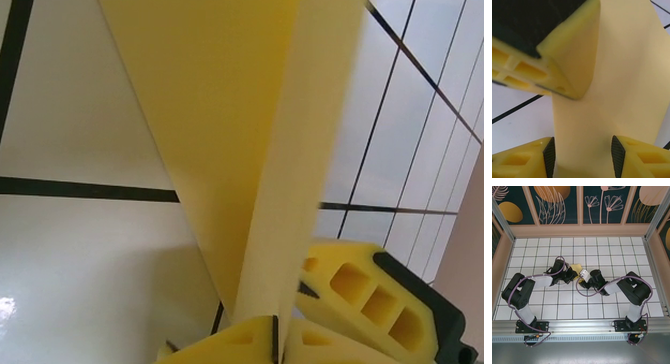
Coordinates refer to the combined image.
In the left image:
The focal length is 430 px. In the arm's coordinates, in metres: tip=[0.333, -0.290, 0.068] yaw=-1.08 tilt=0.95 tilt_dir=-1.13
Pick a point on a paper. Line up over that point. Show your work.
Paper: pixel (242, 85)
Going straight down, the gripper lands at: (116, 247)
Offset right in the image ≈ 0.057 m
Offset up in the image ≈ 0.034 m
Image right, in the arm's axes = (cos(yaw), sin(yaw)) = (cos(-1.08), sin(-1.08)) = (0.471, -0.882)
Image up, in the arm's axes = (-sin(yaw), cos(yaw)) = (0.882, 0.471)
Move = offset right × image right + offset up × image up = 0.057 × (0.471, -0.882) + 0.034 × (0.882, 0.471) = (0.057, -0.034) m
Target = tip + move = (0.333, -0.290) + (0.057, -0.034) = (0.390, -0.324) m
Length of the move = √(0.057² + (-0.034)²) = 0.066 m
Already lined up (within 0.02 m)? 0.066 ≥ 0.02, so no
